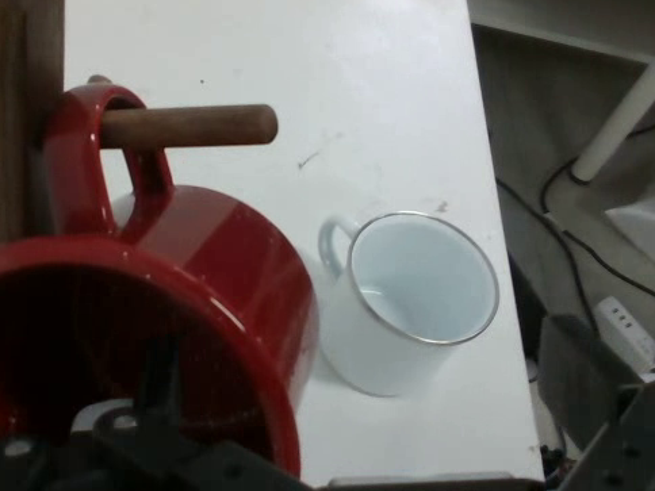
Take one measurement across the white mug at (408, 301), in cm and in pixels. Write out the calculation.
Real size ≈ 10.1 cm
Edges: (406, 212), (411, 389)
Size in the image = √((411 - 406)² + (389 - 212)²) = 177 px
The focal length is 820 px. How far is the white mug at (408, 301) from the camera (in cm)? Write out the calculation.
Depth = focal length × real size / size in the image = 820 × 10.1 / 177 = 46.8 cm
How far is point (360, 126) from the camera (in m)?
0.593
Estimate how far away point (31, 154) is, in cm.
20.2
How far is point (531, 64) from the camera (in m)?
1.533
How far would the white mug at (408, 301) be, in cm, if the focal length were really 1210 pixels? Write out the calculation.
Depth = focal length × real size / size in the image = 1210 × 10.1 / 177 = 69.0 cm
